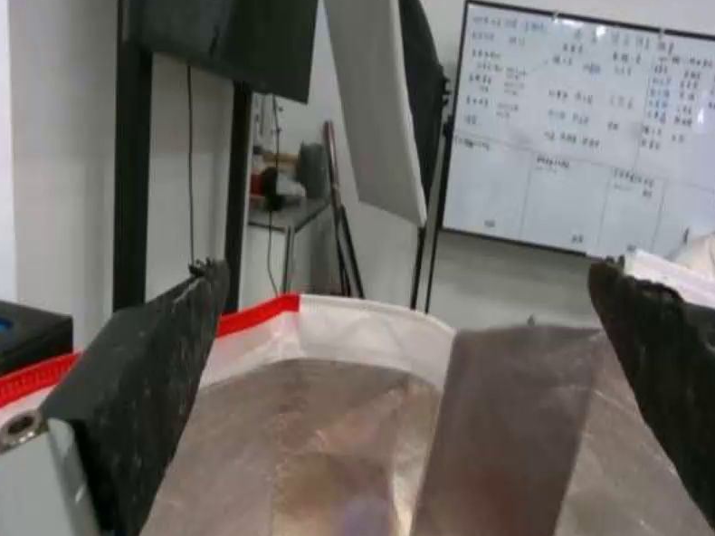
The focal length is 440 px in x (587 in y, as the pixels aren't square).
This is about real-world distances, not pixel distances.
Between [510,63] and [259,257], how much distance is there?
1742 millimetres

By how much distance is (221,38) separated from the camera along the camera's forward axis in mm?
932

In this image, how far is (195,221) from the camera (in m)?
1.18

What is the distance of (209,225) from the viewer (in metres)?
1.26

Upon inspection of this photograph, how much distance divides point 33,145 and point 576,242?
2801 millimetres

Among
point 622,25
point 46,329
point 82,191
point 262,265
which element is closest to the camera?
point 46,329

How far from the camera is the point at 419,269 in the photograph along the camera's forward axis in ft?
9.31

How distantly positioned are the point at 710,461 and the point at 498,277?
3.06m

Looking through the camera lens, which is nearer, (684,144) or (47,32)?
(47,32)

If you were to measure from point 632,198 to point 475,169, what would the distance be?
1.02 metres

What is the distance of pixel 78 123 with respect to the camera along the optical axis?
81.4cm

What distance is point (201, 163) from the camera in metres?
1.17

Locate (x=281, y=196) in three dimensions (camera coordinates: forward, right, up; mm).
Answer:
(2090, -360, 254)

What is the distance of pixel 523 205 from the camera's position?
9.001 feet

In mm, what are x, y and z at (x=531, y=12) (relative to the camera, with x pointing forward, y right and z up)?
(2519, 1013, 1117)

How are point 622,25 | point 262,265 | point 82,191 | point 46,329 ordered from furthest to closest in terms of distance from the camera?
1. point 622,25
2. point 262,265
3. point 82,191
4. point 46,329

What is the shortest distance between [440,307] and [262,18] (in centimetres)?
221.6

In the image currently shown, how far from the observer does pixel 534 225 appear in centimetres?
275.3

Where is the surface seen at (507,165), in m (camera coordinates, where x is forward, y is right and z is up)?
(2.715, 0.935, 0.482)

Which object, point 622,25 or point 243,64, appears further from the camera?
point 622,25

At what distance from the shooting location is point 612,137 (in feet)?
8.65

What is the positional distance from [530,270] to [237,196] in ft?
7.40

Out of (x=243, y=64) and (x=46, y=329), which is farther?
(x=243, y=64)
